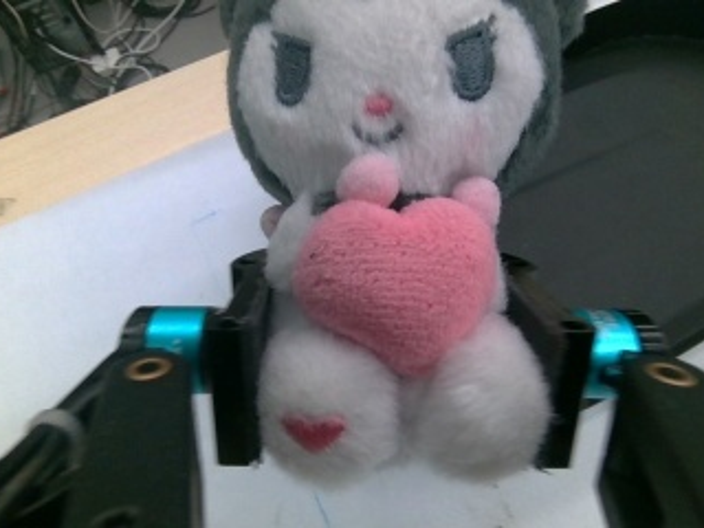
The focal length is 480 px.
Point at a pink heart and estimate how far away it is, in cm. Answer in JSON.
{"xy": [394, 269], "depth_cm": 5.2}
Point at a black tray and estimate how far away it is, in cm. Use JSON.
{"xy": [652, 218], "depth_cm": 22.1}
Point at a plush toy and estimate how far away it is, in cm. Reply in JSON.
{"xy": [394, 93], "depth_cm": 6.0}
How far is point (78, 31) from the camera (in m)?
1.170
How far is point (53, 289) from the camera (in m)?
0.225
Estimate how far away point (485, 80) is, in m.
0.061
